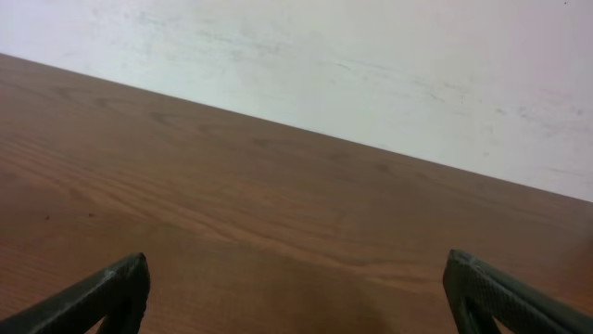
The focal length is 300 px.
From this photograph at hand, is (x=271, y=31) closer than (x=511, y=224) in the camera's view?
No

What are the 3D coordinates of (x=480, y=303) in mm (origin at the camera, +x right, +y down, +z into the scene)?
(49, 36, 78)

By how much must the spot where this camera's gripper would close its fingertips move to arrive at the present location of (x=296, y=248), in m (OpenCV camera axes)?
(0.004, 0.056, 0.238)

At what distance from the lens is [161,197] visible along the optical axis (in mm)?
361

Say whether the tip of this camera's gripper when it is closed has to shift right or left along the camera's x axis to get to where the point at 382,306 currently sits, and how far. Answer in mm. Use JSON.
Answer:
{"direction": "right", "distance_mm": 85}

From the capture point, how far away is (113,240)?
0.294 metres

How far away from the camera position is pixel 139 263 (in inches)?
3.56

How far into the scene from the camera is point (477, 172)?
586mm

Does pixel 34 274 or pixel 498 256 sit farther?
pixel 498 256

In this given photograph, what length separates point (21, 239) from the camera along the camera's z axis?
0.903 feet

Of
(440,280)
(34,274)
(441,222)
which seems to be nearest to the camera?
(34,274)

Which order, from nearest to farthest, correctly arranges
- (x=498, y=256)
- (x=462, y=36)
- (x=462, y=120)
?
(x=498, y=256)
(x=462, y=36)
(x=462, y=120)

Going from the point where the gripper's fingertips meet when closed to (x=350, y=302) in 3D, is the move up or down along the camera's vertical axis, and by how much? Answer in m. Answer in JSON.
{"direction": "down", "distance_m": 0.096}

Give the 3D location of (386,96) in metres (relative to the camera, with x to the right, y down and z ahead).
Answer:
(0.171, -0.128, 0.551)

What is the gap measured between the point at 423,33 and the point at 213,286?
492 millimetres

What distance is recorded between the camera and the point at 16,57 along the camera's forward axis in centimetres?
65.6

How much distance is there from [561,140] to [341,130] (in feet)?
1.289

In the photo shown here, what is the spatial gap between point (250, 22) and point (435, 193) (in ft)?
1.430

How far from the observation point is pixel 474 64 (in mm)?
505

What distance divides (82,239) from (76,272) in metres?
0.040

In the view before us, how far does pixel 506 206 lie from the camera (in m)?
0.504

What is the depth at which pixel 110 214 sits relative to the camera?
1.058ft

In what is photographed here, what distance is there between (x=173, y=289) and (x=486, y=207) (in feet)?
1.584

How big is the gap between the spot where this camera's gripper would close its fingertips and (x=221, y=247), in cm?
23.7

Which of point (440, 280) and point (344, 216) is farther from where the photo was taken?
point (344, 216)

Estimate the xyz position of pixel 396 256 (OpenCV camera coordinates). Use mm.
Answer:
(120, 106, 351)

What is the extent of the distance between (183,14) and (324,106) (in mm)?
311
